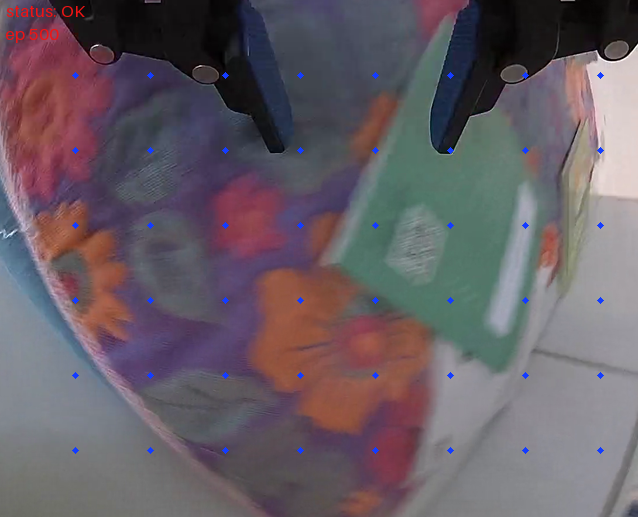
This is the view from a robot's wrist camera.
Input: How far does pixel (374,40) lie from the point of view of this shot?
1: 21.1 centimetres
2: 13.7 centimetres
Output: 2: 13.7 centimetres
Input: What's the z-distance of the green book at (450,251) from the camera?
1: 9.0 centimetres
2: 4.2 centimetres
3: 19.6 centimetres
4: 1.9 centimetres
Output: 3: 19.6 centimetres
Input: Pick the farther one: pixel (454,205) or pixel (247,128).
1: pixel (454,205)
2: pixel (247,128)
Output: 1: pixel (454,205)
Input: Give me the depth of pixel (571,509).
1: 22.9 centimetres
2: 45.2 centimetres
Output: 1: 22.9 centimetres
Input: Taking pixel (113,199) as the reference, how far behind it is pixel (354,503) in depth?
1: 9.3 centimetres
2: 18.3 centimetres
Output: 1: 9.3 centimetres
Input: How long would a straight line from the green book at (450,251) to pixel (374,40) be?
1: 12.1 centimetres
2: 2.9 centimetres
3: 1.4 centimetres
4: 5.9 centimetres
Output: 1: 12.1 centimetres
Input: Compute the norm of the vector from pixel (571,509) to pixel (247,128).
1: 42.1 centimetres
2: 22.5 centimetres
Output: 1: 42.1 centimetres
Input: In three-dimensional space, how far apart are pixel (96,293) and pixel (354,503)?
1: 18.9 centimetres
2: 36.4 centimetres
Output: 1: 18.9 centimetres
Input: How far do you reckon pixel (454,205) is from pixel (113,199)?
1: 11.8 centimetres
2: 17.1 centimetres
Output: 2: 17.1 centimetres
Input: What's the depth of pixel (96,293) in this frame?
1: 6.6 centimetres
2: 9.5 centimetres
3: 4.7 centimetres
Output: 2: 9.5 centimetres
